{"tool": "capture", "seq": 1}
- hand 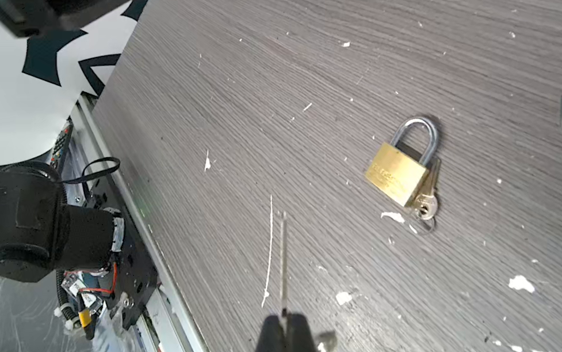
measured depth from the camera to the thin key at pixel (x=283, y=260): 12.1 inches
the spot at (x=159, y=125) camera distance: 18.6 inches
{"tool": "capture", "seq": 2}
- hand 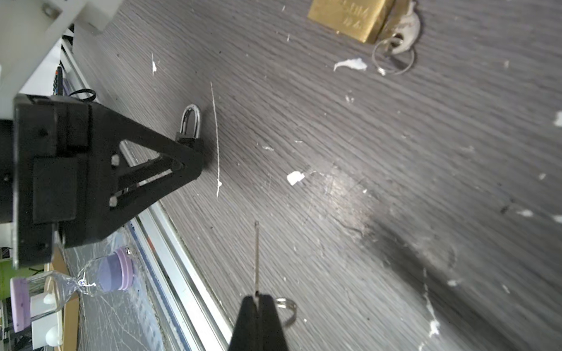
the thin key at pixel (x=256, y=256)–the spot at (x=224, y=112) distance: 3.6 inches
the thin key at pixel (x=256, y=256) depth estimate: 6.8 inches
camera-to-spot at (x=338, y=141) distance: 5.3 inches
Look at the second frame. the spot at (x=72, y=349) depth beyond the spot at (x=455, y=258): 14.9 inches
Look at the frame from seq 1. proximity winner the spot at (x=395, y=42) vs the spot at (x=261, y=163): The spot at (x=395, y=42)
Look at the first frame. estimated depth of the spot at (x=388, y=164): 9.9 inches
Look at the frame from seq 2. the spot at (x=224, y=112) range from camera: 7.4 inches
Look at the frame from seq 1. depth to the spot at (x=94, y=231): 16.8 inches
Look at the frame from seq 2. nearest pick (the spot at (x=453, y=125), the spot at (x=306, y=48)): The spot at (x=453, y=125)
